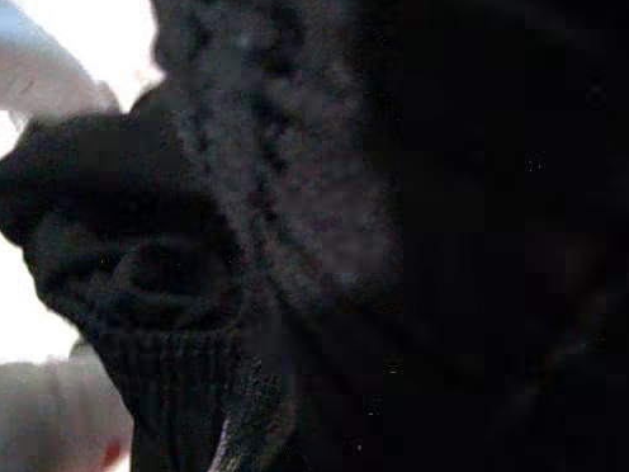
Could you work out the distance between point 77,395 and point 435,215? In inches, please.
11.9
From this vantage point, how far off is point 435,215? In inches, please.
2.1
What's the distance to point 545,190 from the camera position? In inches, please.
1.9
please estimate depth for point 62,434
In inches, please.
11.2
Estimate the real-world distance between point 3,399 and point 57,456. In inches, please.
1.7
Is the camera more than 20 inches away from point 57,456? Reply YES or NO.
NO
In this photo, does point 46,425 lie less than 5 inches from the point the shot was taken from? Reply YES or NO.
NO
